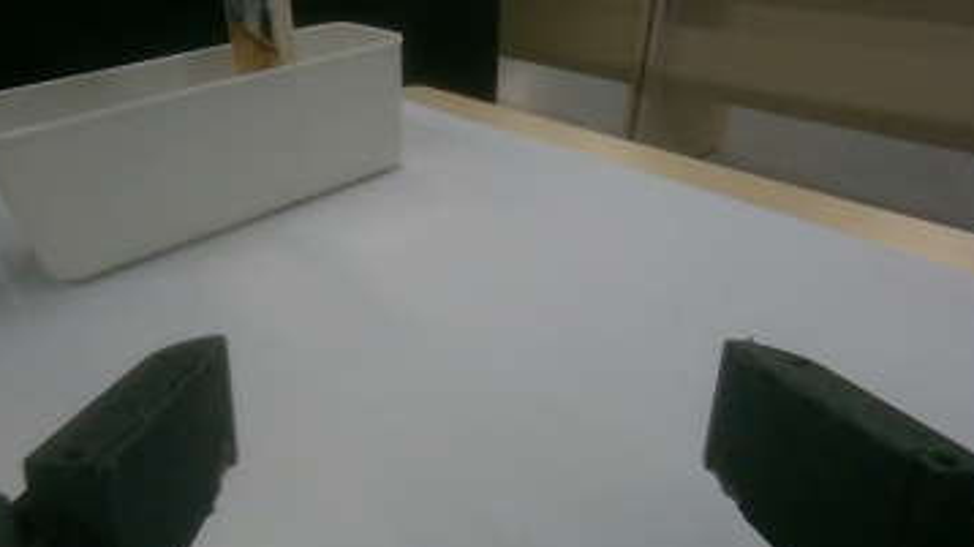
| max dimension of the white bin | 256 millimeters |
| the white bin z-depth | 342 millimeters |
